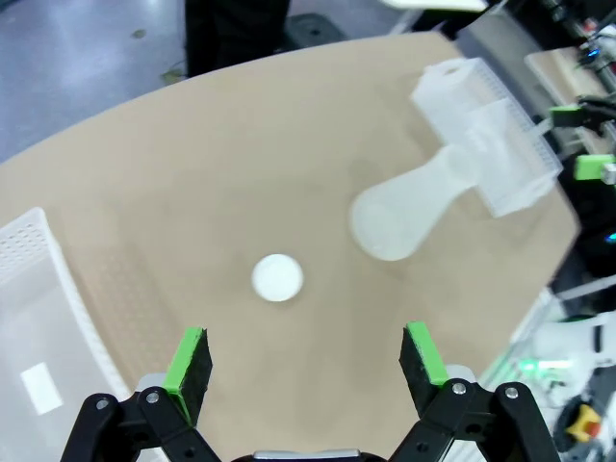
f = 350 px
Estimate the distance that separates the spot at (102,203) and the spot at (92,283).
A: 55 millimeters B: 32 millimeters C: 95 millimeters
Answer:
C
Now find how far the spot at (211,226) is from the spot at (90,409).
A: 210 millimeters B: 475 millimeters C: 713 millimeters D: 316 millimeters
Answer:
D
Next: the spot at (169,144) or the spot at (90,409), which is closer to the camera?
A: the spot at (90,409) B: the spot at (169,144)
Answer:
A
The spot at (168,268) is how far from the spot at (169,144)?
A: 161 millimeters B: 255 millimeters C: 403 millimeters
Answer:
A
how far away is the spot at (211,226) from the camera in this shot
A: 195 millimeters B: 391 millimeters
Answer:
B
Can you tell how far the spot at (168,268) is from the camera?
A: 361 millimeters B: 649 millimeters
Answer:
A
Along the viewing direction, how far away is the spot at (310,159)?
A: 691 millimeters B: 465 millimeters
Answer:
B
